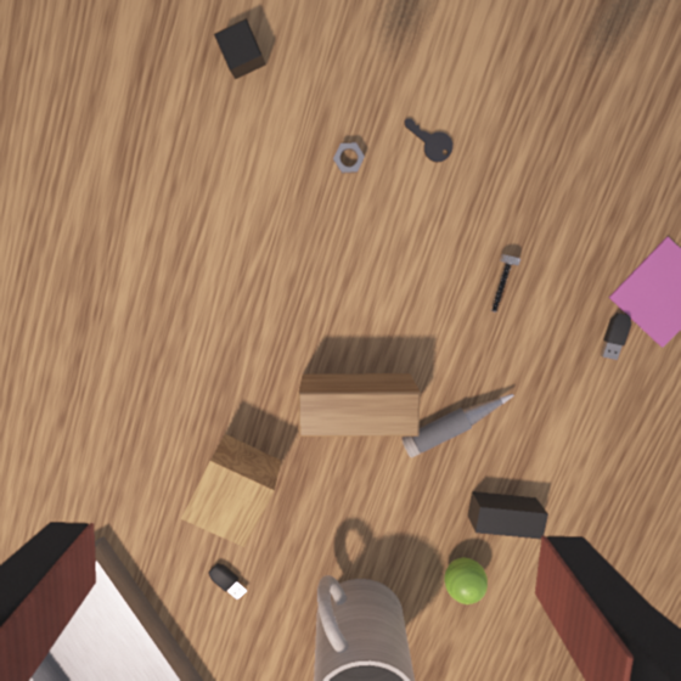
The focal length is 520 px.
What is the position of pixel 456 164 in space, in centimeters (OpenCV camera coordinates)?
(8.5, -12.8, 38.3)

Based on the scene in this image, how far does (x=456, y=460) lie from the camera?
0.430 metres

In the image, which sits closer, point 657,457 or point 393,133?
point 393,133

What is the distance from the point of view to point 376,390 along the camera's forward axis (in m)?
0.368

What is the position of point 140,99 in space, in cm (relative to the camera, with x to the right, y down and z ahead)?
(-14.2, -17.1, 37.1)

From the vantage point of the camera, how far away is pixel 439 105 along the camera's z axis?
0.374m

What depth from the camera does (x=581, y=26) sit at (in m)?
0.365

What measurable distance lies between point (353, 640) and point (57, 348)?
0.315 meters

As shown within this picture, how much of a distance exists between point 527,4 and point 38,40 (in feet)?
1.112

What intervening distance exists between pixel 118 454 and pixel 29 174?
0.730ft

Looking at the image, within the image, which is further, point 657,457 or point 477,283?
point 657,457

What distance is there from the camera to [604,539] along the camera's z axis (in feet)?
1.466

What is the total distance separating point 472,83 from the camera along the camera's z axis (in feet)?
1.219

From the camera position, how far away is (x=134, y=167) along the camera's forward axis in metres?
0.380

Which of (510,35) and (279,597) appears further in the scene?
(279,597)

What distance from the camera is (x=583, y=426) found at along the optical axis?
426 millimetres

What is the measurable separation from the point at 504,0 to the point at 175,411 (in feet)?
1.262

